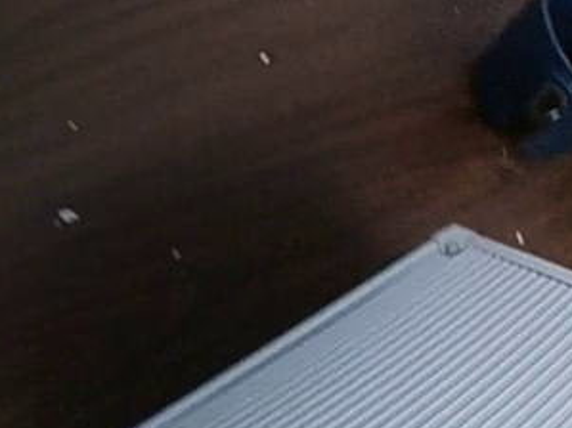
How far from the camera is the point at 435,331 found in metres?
0.239

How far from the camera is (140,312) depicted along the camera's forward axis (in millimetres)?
292

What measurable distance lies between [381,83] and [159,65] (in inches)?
4.99

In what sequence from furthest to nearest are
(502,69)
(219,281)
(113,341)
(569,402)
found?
(502,69), (219,281), (113,341), (569,402)

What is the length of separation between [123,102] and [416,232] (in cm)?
16.9

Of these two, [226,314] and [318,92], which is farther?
[318,92]

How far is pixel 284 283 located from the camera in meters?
0.316

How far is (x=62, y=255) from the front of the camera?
11.41 inches

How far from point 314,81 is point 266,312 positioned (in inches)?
5.25

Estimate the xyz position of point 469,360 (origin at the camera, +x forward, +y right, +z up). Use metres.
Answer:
(0.217, 0.065, -0.050)

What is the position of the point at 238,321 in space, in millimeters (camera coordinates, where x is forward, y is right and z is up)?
(304, -23, -52)

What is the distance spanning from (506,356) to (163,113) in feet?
0.675

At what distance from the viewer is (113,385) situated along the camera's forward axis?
0.279m

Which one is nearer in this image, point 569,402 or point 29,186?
point 569,402

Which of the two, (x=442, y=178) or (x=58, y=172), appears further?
(x=442, y=178)

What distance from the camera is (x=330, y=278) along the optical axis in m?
0.324

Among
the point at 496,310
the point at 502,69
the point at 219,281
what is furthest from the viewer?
the point at 502,69

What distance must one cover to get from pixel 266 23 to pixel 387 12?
3.16 inches

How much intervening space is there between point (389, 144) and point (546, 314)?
157mm

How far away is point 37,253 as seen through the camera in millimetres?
287

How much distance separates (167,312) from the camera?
0.971 ft

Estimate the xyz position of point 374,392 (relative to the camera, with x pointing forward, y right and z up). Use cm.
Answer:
(21.8, 3.1, -6.2)

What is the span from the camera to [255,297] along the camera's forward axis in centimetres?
31.0
